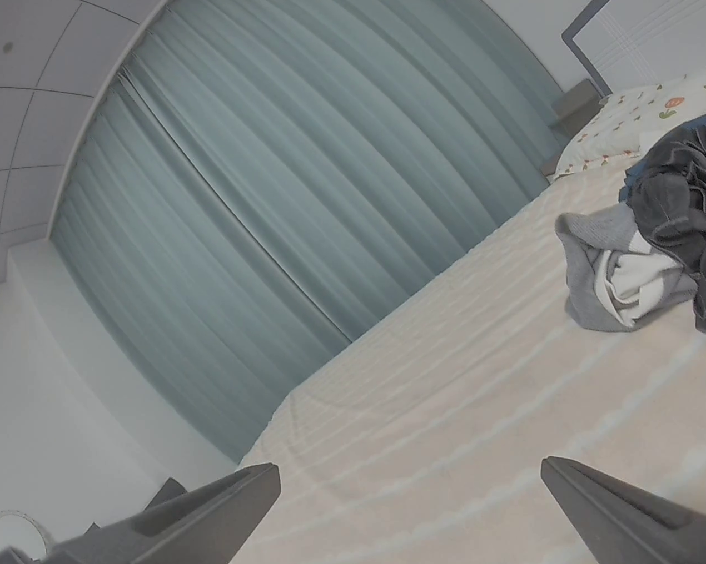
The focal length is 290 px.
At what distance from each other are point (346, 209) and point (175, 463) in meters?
2.231

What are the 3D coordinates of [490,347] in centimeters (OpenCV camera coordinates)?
(20.8, 9.8, 39.9)

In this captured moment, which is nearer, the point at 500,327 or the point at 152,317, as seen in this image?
the point at 500,327

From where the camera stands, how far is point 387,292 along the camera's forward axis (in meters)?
1.507

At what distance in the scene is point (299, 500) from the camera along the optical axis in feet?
1.390

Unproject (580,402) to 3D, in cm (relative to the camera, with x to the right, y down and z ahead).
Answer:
(20.6, 10.6, 19.6)

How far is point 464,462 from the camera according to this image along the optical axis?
0.821 feet

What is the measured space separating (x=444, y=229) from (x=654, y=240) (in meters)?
1.224

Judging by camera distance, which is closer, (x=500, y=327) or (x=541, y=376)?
(x=541, y=376)

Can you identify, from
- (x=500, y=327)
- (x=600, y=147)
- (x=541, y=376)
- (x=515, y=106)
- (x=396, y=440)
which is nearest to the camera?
(x=541, y=376)

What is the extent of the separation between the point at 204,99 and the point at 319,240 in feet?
3.621

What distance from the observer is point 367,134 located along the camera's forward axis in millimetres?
1347

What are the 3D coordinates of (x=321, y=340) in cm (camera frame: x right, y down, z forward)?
(-18.9, 33.2, 165.5)

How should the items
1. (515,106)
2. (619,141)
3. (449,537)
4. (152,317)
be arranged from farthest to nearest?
(152,317), (515,106), (619,141), (449,537)

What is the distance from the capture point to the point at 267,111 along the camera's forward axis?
56.14 inches

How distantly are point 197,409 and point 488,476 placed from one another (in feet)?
8.095

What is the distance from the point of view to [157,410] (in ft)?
6.567

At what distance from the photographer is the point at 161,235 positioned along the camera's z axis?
1.746 m

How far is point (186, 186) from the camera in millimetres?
1625

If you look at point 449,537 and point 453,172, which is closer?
point 449,537

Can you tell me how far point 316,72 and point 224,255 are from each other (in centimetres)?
110.4

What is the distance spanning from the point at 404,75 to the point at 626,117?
101.6 cm

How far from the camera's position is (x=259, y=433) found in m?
1.987
